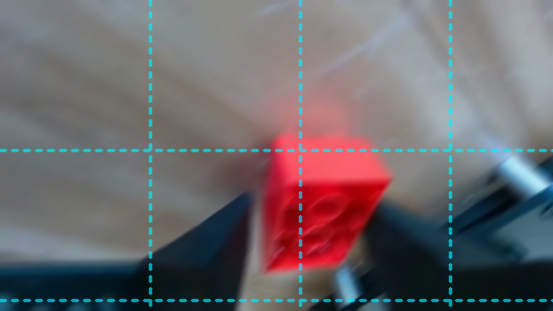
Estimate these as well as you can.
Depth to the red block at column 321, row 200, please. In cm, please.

8.6

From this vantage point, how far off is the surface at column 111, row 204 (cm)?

10.3

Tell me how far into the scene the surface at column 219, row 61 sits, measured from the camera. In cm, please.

7.8

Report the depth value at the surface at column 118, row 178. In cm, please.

9.6

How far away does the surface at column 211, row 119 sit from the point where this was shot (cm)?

8.9

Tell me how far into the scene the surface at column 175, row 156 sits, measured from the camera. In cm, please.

9.5

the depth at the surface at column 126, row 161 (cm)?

9.2

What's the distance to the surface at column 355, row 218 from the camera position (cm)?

9.4

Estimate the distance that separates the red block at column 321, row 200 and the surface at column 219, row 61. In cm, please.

5.0

